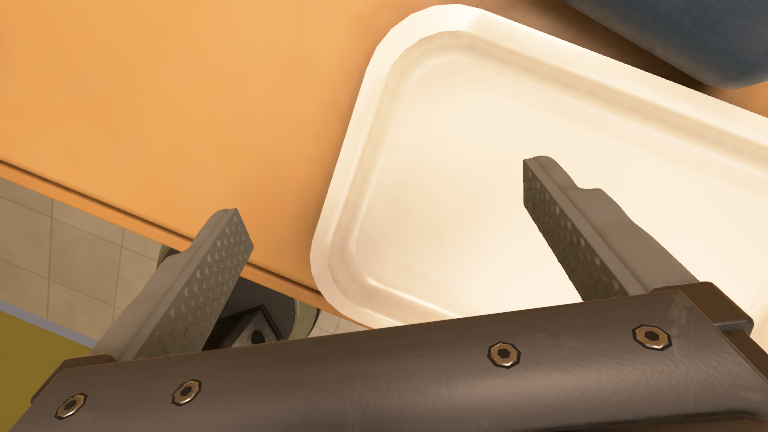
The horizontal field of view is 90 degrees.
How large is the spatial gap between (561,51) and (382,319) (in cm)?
24.1

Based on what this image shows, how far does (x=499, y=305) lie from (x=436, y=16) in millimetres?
235

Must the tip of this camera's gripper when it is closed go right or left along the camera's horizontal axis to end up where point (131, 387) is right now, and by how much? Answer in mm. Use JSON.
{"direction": "left", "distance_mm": 41}

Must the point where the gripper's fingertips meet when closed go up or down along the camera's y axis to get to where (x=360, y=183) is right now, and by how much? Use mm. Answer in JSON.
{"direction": "up", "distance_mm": 22}

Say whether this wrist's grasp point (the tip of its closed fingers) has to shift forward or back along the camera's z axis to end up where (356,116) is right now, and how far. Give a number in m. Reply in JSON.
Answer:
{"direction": "forward", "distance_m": 0.126}

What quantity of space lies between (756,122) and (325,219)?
0.295 m

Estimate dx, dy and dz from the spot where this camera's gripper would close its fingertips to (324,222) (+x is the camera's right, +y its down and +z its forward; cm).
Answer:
(-4.6, 0.9, 15.7)

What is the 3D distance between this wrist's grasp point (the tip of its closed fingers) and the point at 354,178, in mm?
148

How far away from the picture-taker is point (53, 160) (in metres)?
0.363

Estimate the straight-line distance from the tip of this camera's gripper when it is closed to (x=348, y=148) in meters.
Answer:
0.144

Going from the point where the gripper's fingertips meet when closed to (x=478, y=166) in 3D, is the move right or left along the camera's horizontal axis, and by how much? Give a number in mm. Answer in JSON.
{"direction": "right", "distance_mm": 75}

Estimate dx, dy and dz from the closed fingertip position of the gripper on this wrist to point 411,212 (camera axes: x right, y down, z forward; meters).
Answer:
(0.025, 0.001, 0.169)

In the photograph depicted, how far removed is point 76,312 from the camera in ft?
5.472

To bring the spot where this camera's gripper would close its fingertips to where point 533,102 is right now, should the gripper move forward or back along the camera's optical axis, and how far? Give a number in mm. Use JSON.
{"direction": "forward", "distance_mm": 128}

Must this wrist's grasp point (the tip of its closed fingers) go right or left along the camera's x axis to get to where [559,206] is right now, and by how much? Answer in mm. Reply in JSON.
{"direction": "right", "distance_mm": 52}

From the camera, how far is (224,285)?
13.4 centimetres

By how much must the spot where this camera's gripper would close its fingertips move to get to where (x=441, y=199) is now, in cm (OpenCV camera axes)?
(4.9, -0.9, 16.2)

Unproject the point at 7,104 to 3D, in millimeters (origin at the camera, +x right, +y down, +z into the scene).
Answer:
(-342, -101, 351)

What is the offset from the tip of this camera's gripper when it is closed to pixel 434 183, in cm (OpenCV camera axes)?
(4.2, -2.2, 15.8)

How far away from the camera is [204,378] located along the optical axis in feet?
0.211
